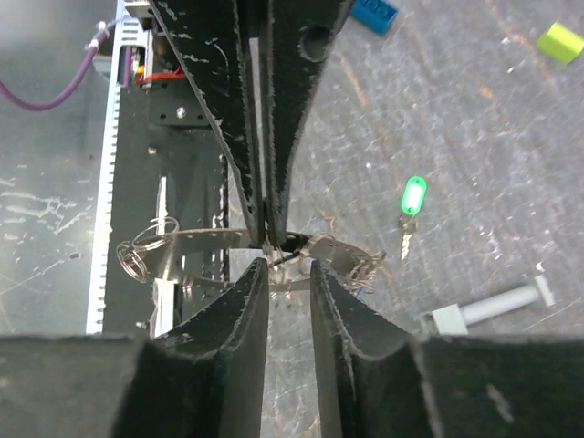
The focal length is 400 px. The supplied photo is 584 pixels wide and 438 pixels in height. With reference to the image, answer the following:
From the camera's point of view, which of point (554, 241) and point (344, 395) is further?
point (554, 241)

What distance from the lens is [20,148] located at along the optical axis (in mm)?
409

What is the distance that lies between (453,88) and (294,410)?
426 mm

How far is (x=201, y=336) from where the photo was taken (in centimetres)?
7.6

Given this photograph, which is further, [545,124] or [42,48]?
[545,124]

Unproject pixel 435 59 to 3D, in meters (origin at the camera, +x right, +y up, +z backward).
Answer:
(0.189, 0.209, -0.514)

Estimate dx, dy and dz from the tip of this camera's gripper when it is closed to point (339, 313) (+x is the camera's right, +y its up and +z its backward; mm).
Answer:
(12, -5, 58)

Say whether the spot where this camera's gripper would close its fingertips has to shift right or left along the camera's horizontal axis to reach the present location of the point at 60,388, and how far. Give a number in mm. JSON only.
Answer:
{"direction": "left", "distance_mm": 18}

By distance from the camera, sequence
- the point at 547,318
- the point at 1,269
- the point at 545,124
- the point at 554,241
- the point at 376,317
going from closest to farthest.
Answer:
the point at 376,317 → the point at 1,269 → the point at 547,318 → the point at 554,241 → the point at 545,124

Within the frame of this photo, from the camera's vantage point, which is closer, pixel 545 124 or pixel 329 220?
pixel 329 220

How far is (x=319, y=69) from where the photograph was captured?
10.3cm

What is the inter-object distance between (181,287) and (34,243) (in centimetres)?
14.9

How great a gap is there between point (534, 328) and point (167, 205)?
41.5 centimetres

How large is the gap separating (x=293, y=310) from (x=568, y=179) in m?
0.381

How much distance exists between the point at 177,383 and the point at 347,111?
1.510 feet

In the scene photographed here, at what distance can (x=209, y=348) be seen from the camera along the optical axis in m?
0.069

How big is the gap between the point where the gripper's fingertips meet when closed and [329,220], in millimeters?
286

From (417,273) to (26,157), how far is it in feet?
1.410

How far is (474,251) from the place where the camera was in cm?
44.2

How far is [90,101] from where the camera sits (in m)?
0.435

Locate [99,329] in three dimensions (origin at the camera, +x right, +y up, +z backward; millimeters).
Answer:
(-181, -104, -369)

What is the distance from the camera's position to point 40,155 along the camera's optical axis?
1.343ft

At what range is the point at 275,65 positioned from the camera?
99 mm

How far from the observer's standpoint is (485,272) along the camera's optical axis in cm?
43.6

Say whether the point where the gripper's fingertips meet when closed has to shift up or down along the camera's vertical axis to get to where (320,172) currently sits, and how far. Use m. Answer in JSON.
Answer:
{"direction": "up", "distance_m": 0.069}

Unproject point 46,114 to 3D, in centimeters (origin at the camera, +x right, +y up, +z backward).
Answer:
(-26.5, 11.3, -42.3)

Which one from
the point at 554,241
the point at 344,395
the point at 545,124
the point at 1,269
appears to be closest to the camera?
the point at 344,395
